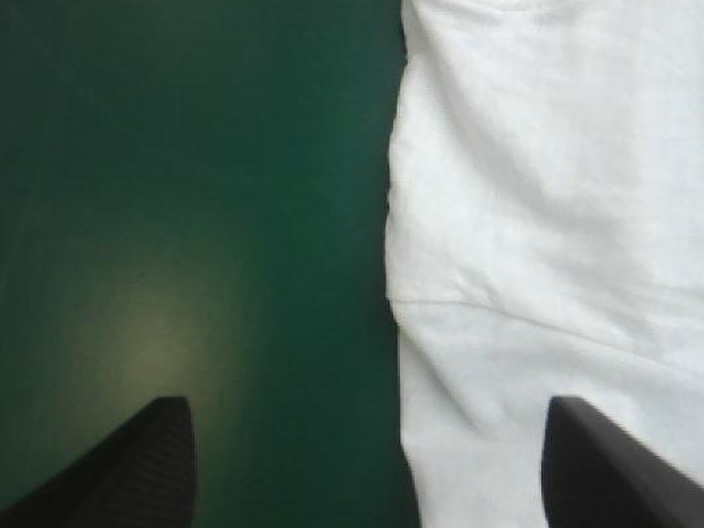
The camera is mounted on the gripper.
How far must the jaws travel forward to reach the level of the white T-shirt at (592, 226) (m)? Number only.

0.106

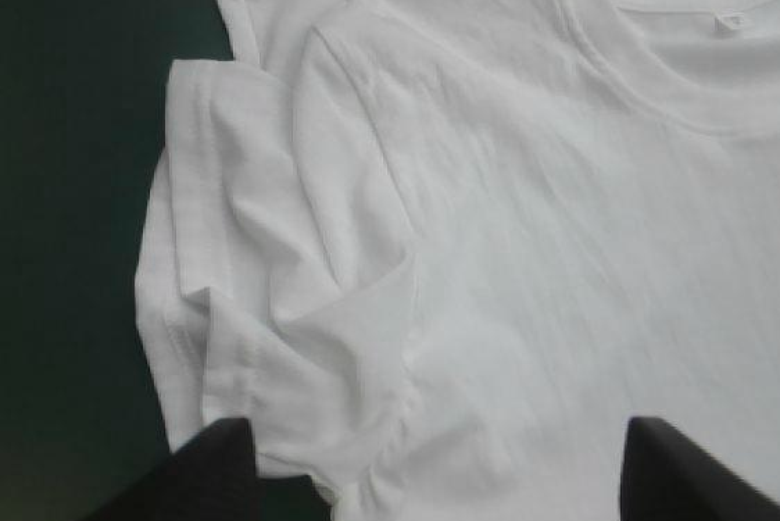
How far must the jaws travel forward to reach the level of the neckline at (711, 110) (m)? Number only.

0.227

